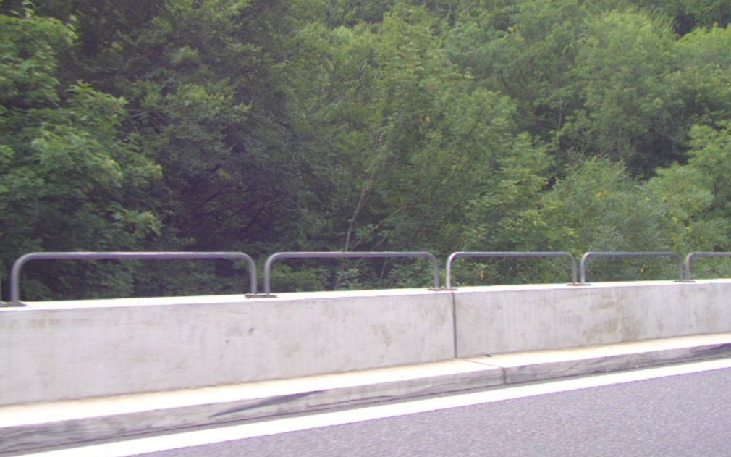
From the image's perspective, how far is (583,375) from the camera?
307 inches

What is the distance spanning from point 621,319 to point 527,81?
56565mm

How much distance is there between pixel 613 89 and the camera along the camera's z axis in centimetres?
5398

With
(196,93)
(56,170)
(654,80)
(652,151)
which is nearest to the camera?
(56,170)

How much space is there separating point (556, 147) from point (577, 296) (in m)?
58.0

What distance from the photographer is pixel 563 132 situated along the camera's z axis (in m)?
69.0

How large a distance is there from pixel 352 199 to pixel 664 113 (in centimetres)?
4607

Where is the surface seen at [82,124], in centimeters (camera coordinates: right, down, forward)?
(-371, -132, 890)

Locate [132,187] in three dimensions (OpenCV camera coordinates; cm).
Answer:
(-413, -70, 1220)

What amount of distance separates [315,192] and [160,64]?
611cm

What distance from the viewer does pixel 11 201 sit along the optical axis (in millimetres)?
8310

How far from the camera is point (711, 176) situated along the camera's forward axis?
48408 millimetres

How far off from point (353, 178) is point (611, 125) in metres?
44.7

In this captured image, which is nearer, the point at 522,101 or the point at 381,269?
the point at 381,269

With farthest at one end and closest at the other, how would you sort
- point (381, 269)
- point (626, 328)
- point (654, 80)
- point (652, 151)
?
1. point (652, 151)
2. point (654, 80)
3. point (381, 269)
4. point (626, 328)

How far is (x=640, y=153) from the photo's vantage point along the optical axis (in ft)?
196

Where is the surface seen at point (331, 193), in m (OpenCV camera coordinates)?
(-0.87, -0.82, 17.75)

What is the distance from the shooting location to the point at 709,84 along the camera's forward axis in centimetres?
5780

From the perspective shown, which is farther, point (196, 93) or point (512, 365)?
point (196, 93)

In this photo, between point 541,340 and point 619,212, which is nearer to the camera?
point 541,340

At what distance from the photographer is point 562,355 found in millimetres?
8207

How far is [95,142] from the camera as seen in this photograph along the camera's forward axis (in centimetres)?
876

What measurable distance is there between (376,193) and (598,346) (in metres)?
7.56
